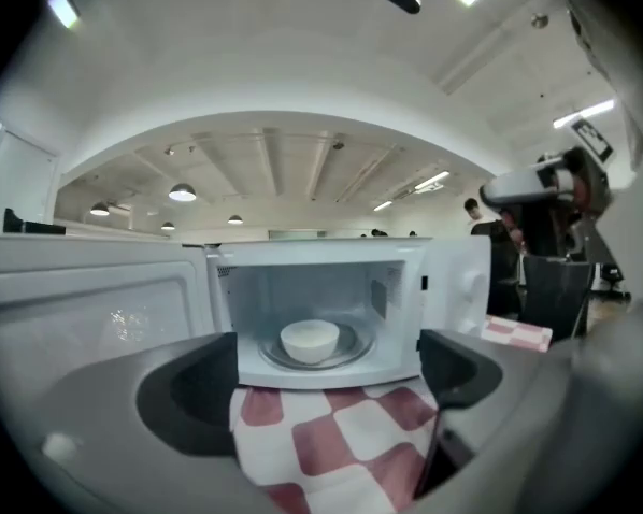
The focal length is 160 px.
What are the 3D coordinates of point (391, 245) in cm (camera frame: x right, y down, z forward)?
(9.5, -1.5, 20.8)

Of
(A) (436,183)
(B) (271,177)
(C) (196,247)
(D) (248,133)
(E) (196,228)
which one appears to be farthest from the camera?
(E) (196,228)

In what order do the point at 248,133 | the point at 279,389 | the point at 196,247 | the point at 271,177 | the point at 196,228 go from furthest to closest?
the point at 196,228 → the point at 271,177 → the point at 248,133 → the point at 279,389 → the point at 196,247

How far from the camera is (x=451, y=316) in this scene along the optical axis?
19.1 centimetres

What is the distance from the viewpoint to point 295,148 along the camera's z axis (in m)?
3.716

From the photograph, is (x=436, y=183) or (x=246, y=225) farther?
(x=246, y=225)

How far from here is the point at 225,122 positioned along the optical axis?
1053 millimetres

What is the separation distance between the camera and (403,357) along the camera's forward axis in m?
0.219

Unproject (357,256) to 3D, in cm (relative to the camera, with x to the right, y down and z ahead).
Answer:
(4.7, -0.1, 21.0)

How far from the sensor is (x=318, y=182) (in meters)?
5.317

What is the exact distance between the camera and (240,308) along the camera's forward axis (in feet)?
0.953

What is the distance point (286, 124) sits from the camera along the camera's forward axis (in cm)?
119.5

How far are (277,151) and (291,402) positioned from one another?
4781 mm

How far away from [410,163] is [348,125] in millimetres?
3692

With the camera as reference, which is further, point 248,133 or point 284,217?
point 284,217

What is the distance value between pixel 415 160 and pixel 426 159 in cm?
29.4

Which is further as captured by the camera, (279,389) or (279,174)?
(279,174)

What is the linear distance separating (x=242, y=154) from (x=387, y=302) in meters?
4.950

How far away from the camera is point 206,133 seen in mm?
2475

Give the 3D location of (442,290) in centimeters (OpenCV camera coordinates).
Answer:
(16.9, 4.9, 19.3)

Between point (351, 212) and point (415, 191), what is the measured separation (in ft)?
10.402

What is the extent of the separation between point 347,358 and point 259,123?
1.737 meters

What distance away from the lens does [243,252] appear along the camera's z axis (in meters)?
0.214
